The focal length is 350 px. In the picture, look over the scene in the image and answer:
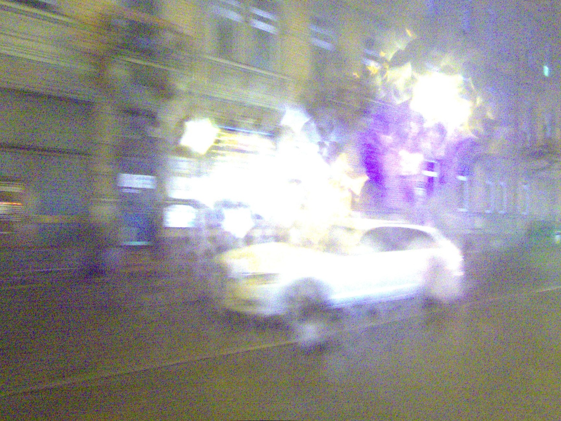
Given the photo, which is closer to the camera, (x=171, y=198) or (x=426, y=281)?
(x=426, y=281)

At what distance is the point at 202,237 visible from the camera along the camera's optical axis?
8.78 m

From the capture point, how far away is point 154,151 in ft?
27.9

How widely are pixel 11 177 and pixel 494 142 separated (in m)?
16.5

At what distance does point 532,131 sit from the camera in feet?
61.8

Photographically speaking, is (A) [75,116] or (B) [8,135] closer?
(B) [8,135]

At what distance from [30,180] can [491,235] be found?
17.7 metres

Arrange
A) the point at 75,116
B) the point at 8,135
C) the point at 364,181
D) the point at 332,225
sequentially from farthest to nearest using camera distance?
the point at 364,181 → the point at 75,116 → the point at 8,135 → the point at 332,225

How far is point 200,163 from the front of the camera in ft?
29.2

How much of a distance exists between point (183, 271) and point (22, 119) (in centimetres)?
460

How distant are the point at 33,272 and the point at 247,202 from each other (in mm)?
5278

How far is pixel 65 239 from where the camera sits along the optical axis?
7416mm

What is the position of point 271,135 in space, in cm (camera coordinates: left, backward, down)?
(27, -1030, -214)

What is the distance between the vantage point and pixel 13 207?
6934mm

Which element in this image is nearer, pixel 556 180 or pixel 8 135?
pixel 8 135

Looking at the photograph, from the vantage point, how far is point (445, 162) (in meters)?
14.7

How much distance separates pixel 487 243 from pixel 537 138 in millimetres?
7219

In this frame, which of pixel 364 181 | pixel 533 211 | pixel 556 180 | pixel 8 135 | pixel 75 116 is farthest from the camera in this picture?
pixel 556 180

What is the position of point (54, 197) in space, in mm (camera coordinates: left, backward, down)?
(4918, -7333, -272)

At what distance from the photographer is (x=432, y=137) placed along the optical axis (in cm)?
1401

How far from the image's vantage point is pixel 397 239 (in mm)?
6045

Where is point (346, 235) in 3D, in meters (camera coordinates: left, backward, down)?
(-1.04, -5.54, 0.39)

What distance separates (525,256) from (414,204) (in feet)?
16.1
